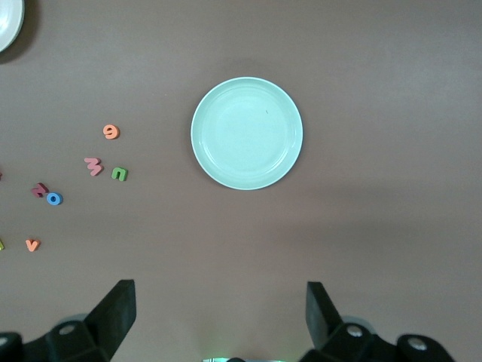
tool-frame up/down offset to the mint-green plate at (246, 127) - 11.5 centimeters up.
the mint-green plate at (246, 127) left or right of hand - Right.
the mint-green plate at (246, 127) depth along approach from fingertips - 38.8 centimeters.
